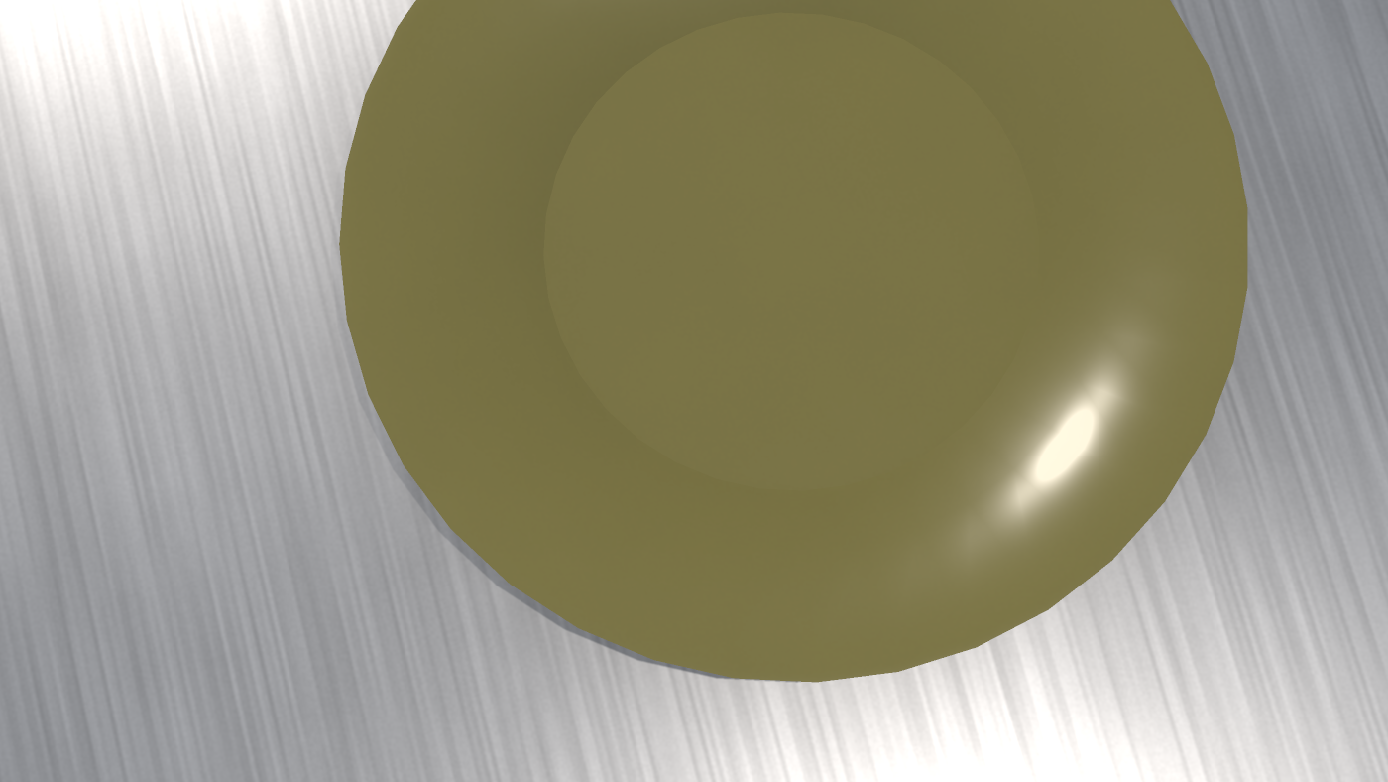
the plate at <794, 307> z-depth (cm): 42.9
the surface at <680, 483> z-depth (cm): 42.0
the surface at <345, 400> z-depth (cm): 43.0
the surface at <743, 544> z-depth (cm): 41.4
